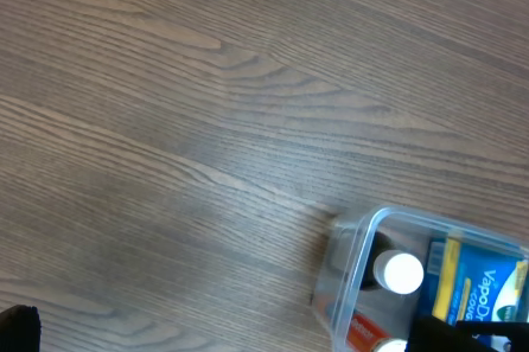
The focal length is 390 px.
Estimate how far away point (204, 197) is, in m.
0.380
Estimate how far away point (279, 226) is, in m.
0.387
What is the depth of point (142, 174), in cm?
37.5
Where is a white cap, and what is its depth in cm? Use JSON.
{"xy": [399, 268], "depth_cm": 27.6}
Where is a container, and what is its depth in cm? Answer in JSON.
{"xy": [412, 226], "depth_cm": 39.8}
